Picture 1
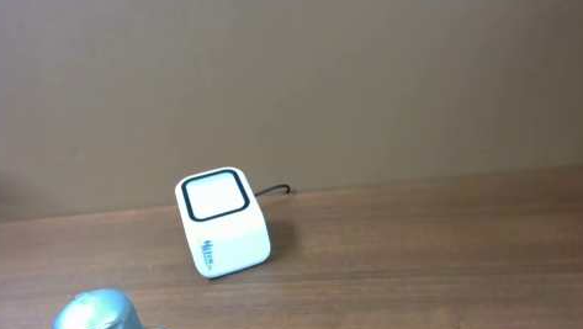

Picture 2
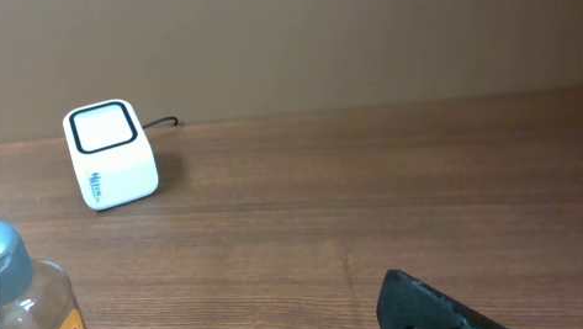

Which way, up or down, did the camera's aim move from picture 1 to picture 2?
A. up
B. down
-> B
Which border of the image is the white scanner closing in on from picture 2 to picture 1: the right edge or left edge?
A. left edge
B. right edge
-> B
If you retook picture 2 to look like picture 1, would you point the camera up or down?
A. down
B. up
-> B
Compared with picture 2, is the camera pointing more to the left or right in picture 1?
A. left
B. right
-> A
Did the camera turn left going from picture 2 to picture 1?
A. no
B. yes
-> B
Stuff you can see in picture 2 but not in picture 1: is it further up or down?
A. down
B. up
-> A
